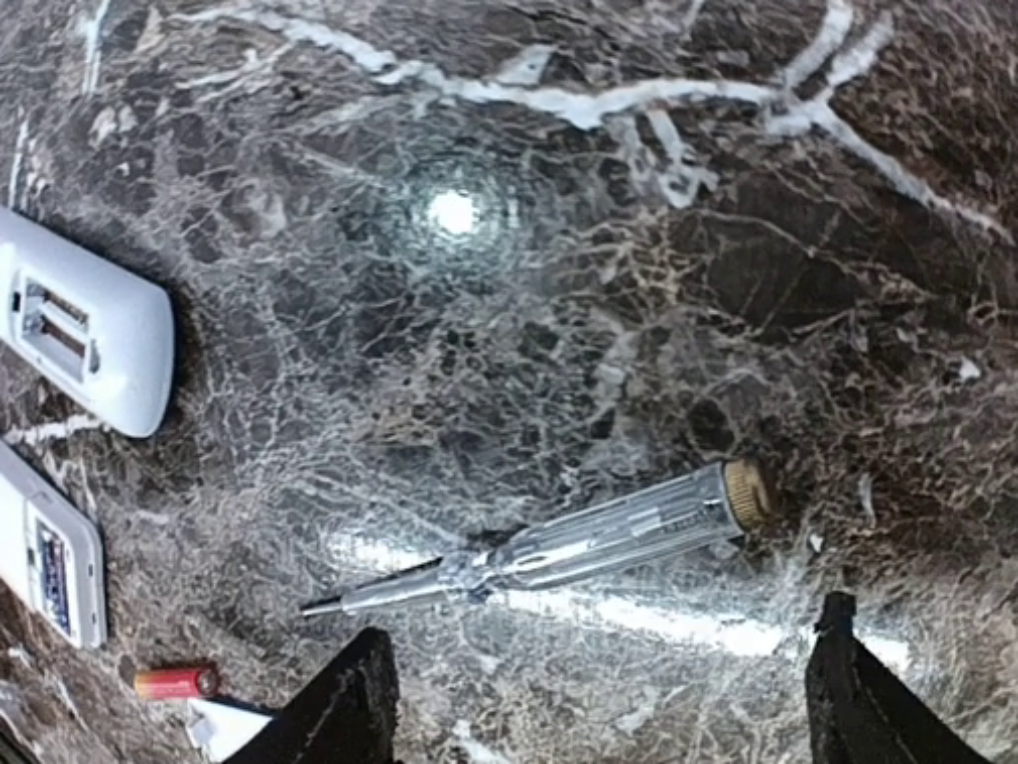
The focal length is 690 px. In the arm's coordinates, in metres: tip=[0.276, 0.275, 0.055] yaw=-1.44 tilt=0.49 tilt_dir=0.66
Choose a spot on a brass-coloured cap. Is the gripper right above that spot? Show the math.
Brass-coloured cap: at (744, 482)
Spot straight below the gripper: (650, 572)
Gap right in the picture ≈ 0.018 m
Gap up in the picture ≈ 0.021 m
Picture right, in the arm's axes = (cos(yaw), sin(yaw)) = (cos(-1.44), sin(-1.44)) = (0.130, -0.991)
Picture up, in the arm's axes = (-sin(yaw), cos(yaw)) = (0.991, 0.130)
Move = gap right × picture right + gap up × picture up = 0.018 × (0.130, -0.991) + 0.021 × (0.991, 0.130) = (0.023, -0.015) m
Target = tip + move = (0.276, 0.275) + (0.023, -0.015) = (0.299, 0.260) m
Length of the move = √(0.023² + (-0.015)²) = 0.027 m
Lined up (within 0.02 m)? 0.027 ≥ 0.02, so no
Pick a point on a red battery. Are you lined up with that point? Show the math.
Red battery: at (158, 684)
Spot straight below the gripper: (650, 572)
Gap right in the picture ≈ -0.167 m
Gap up in the picture ≈ -0.076 m
Picture right, in the arm's axes = (cos(yaw), sin(yaw)) = (cos(-1.44), sin(-1.44)) = (0.130, -0.991)
Picture up, in the arm's axes = (-sin(yaw), cos(yaw)) = (0.991, 0.130)
Move = gap right × picture right + gap up × picture up = -0.167 × (0.130, -0.991) + (-0.076) × (0.991, 0.130) = (-0.097, 0.156) m
Target = tip + move = (0.276, 0.275) + (-0.097, 0.156) = (0.179, 0.431) m
Length of the move = √((-0.097)² + 0.156²) = 0.184 m
Lined up (within 0.02 m)? 0.184 ≥ 0.02, so no
